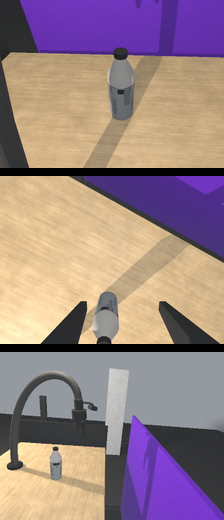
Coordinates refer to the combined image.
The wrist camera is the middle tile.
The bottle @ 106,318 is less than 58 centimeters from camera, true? yep
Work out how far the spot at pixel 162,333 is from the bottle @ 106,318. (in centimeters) about 28.5 centimeters
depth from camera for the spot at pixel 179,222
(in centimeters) about 87.5 centimeters
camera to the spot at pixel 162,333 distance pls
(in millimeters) about 454 millimeters
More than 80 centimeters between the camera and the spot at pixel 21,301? nope
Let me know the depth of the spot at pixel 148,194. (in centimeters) about 72.7 centimeters
